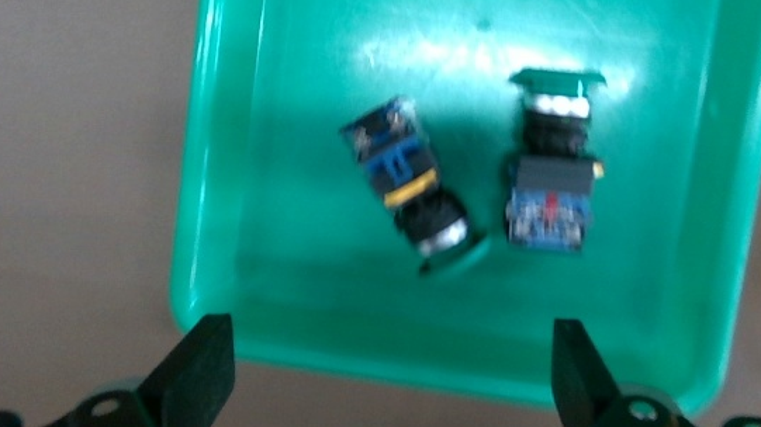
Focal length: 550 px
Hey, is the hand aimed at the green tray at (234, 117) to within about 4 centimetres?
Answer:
Nope
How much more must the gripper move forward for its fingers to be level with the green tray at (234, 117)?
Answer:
About 10.1 centimetres
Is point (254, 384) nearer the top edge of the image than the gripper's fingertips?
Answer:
Nope
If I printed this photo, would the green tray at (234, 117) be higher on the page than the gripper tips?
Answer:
Yep
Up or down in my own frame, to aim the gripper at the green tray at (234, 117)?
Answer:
Up
